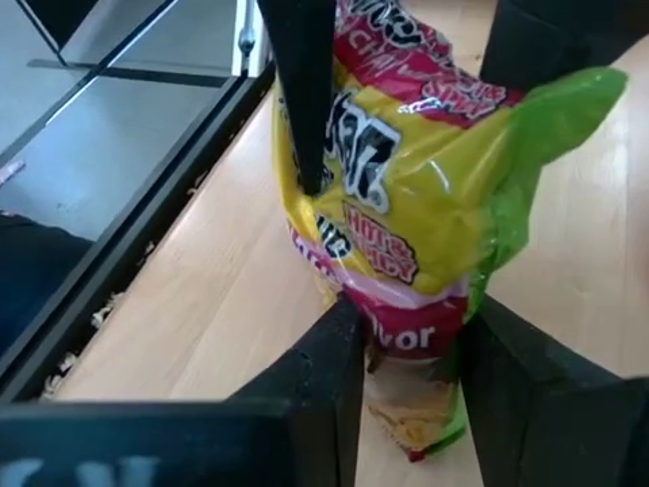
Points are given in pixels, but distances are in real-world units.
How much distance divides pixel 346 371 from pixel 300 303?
10.2 centimetres

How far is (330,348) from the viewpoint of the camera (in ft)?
0.246

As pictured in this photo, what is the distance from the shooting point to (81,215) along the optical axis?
137.4 centimetres

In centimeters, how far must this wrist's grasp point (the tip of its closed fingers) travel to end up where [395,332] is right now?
2.0

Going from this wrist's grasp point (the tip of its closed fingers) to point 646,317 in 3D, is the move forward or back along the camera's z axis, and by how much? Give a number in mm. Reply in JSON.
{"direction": "forward", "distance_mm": 32}

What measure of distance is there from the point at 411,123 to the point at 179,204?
0.558 feet

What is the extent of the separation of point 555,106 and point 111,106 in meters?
1.924

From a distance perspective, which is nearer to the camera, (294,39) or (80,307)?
(294,39)

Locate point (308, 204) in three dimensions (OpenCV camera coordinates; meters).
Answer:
(-0.003, -0.009, 0.103)

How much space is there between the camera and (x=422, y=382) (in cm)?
9.7

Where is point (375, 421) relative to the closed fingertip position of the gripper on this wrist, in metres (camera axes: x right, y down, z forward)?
(-0.002, 0.039, 0.032)

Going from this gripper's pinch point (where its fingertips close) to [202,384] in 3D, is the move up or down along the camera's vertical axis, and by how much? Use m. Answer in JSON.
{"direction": "down", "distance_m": 0.032}

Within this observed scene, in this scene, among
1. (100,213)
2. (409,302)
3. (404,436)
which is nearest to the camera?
(409,302)

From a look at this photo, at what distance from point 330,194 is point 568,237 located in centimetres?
11.6

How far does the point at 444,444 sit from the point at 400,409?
33 mm

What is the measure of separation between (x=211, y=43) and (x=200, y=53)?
0.233 feet

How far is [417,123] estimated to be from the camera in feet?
0.244

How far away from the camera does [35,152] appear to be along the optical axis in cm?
163.1

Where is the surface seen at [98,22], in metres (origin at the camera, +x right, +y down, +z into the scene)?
(-1.092, -1.070, 2.193)

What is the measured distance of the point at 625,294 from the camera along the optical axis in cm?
14.6

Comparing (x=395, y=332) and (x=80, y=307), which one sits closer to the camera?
(x=395, y=332)

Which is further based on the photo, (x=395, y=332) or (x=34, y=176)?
(x=34, y=176)

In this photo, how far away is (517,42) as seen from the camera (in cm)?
10.1

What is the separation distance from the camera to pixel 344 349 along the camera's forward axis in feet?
0.245

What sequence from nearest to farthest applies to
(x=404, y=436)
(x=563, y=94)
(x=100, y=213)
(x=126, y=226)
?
1. (x=563, y=94)
2. (x=404, y=436)
3. (x=126, y=226)
4. (x=100, y=213)

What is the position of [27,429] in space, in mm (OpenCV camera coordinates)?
(-24, 15, 37)

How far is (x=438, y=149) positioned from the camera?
0.071 metres
